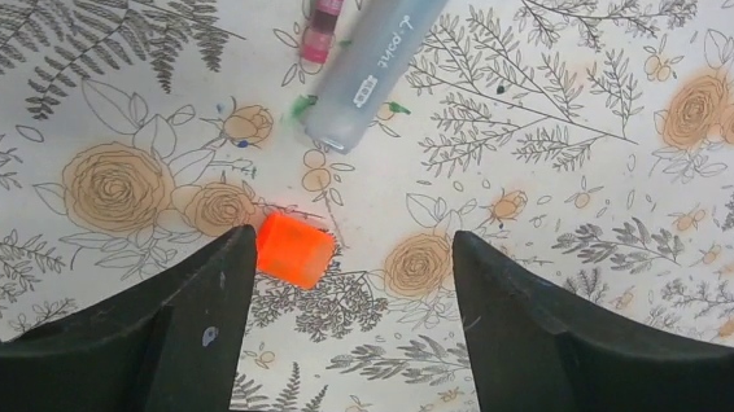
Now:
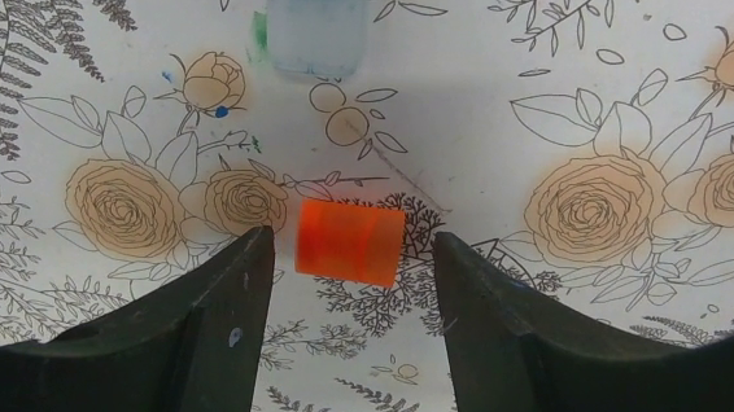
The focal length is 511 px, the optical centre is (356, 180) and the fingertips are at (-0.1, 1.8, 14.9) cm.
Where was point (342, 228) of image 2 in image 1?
[294, 242]
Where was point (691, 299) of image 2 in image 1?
[444, 327]
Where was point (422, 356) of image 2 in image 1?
[283, 347]
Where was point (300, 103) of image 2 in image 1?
[296, 156]
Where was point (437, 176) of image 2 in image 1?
[351, 224]
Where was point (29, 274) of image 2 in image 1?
out of view
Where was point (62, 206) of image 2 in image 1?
[59, 170]
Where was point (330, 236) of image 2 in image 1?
[283, 246]
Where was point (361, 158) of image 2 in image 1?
[314, 201]
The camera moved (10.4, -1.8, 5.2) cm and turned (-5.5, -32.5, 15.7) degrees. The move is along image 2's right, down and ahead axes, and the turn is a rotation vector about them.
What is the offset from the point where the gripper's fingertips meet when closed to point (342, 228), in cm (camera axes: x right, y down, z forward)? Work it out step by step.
In image 1: (294, 242)
Lens distortion: small
Corrected for the turn = (294, 242) rotated by (5.5, 32.5, -15.7) degrees = (611, 168)
Shift in x = 611 - 342 = 269 px
Pixels from centre = 611 - 356 = 255 px
Depth = (focal length · move right - pixels from centre · move ahead) / shift = (511 · 10.4 - 255 · 5.2) / 269 = (5314.4 - 1326) / 269 = 3988.4 / 269 = 14.8 cm
Right of the camera = (x - centre x) · depth / focal length = (342 - 356) · 14.8 / 511 = -0.4 cm
Down from the camera = (y - centre y) · depth / focal length = (228 - 180) · 14.8 / 511 = 1.4 cm
From the fingertips = (right, down, depth) - fingertips = (-0.4, 1.4, 14.8) - (-0.1, 1.8, 14.9) = (-0.3, -0.4, -0.1) cm
If I closed now, would that point be between the fingertips? yes
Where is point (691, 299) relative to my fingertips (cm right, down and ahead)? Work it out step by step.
In image 1: (444, 327)
Lens distortion: small
Corrected for the turn = (444, 327) rotated by (5.5, 32.5, -15.7) degrees = (858, 229)
Shift in x = 858 - 691 = 167 px
Pixels from centre = 858 - 356 = 502 px
Depth = (focal length · move right - pixels from centre · move ahead) / shift = (511 · 10.4 - 502 · 5.2) / 167 = (5314.4 - 2610.4) / 167 = 2704 / 167 = 16.2 cm
Right of the camera ≈ 10.8 cm
Down from the camera ≈ 3.8 cm
From the fingertips = (right, down, depth) - fingertips = (10.8, 3.8, 16.2) - (-0.1, 1.8, 14.9) = (10.9, 2.0, 1.3) cm
If I closed now, would that point be between the fingertips? no
